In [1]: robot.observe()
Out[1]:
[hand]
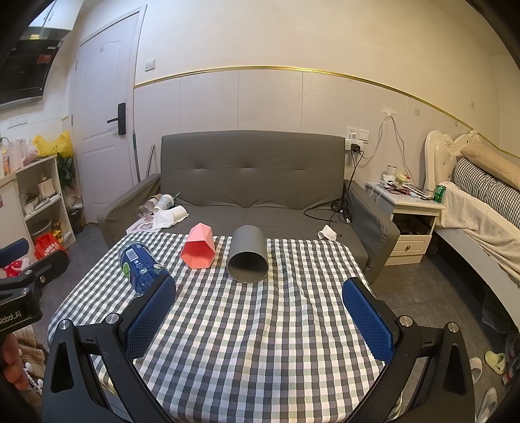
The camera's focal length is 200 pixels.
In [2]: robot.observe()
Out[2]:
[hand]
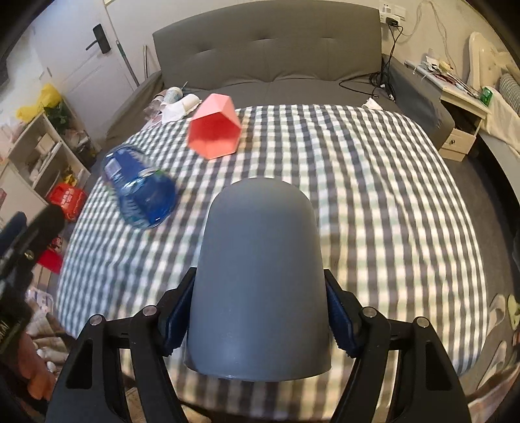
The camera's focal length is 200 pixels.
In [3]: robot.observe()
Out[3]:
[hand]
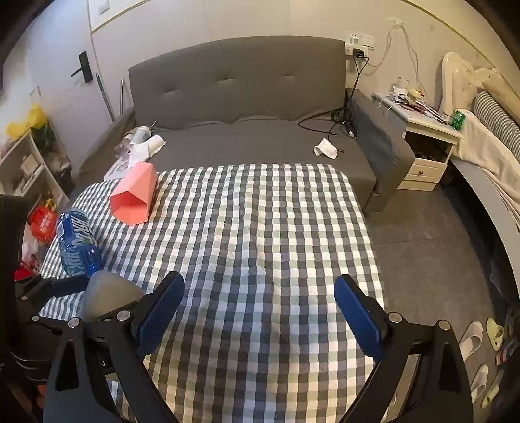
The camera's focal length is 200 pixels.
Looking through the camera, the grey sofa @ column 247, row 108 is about 88.2 centimeters away.
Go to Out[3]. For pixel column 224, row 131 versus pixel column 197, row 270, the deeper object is pixel column 224, row 131.
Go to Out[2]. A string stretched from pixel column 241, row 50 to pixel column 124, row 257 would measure 98.3 centimeters.
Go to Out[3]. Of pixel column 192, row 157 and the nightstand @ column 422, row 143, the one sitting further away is the nightstand @ column 422, row 143.
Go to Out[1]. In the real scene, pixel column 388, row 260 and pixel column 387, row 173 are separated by 58.1 centimeters, point to point.
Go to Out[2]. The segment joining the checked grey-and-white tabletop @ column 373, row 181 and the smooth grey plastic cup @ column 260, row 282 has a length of 17.5 centimeters.
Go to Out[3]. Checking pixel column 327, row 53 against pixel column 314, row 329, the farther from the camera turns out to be pixel column 327, row 53.
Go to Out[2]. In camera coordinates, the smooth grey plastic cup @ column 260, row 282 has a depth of 7.5 centimeters.
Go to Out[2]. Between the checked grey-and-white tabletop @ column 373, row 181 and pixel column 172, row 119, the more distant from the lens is pixel column 172, row 119.
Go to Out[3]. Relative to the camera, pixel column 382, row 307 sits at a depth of 16.8 centimeters.
